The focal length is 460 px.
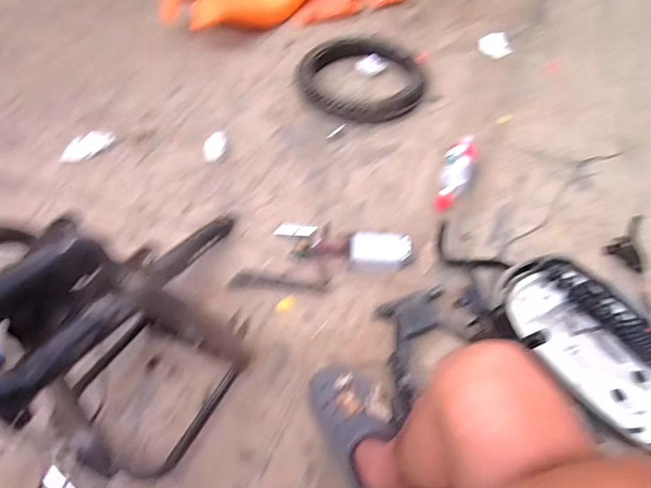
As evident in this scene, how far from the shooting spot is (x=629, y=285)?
3.088 feet

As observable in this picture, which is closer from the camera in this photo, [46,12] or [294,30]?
[294,30]

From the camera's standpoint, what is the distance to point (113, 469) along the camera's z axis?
0.665 m

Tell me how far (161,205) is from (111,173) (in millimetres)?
180

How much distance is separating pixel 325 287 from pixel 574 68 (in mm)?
1059

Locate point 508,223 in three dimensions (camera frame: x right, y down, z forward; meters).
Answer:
(0.412, -0.049, 1.055)

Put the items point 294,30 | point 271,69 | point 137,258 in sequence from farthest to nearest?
1. point 294,30
2. point 271,69
3. point 137,258

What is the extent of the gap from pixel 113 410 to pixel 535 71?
1.370 meters

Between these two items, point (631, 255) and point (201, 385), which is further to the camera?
point (631, 255)

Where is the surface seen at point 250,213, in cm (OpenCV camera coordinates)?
(-16.8, -6.9, 103.6)

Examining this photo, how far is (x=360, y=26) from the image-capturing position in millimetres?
1491

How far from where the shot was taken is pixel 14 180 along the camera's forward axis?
1121 mm

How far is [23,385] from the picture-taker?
0.360m

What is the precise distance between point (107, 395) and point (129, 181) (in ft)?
1.749

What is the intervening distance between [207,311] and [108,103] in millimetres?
770

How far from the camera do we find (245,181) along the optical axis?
1095 mm

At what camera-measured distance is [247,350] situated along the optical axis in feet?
2.819

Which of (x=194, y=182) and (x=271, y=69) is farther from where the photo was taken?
(x=271, y=69)

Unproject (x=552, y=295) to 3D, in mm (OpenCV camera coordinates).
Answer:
(428, 95, 890)

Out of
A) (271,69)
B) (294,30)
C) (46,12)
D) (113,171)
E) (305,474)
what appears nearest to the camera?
(305,474)

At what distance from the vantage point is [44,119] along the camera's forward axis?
1249 millimetres

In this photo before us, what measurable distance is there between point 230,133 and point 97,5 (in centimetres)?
104.4

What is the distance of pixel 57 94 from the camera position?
1.321 m
